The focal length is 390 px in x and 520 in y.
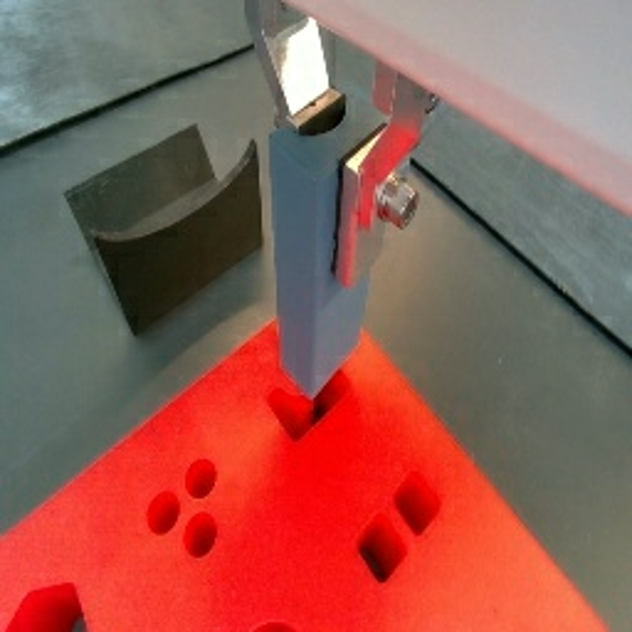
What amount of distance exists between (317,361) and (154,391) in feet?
0.462

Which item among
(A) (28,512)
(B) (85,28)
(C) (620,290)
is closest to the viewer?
(A) (28,512)

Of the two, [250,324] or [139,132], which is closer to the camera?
[250,324]

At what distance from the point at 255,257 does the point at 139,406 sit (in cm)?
12.7

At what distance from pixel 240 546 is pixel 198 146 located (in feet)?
0.879

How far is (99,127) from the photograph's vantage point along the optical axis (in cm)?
40.4

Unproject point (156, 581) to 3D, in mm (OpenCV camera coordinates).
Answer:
(-66, 86, 166)

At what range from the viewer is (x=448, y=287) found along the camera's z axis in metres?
0.317

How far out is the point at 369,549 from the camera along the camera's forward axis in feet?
0.661

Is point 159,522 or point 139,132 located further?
point 139,132

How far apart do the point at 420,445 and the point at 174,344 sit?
181 millimetres

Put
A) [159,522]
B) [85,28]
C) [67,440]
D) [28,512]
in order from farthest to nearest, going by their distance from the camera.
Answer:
[85,28] → [67,440] → [28,512] → [159,522]

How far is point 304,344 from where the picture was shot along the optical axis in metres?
0.175

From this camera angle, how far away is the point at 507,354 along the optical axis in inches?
11.33

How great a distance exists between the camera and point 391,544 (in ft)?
0.613

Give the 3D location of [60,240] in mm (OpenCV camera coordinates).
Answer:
(-212, -50, 327)

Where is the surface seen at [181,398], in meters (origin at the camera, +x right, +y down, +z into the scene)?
(-0.069, 0.032, 0.208)

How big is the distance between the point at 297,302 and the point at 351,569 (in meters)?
0.093

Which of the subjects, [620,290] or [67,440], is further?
[620,290]

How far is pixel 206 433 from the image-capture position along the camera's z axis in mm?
199

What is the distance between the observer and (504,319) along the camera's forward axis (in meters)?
0.303

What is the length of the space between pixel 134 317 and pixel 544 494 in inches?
11.31

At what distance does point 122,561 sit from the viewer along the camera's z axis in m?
0.170
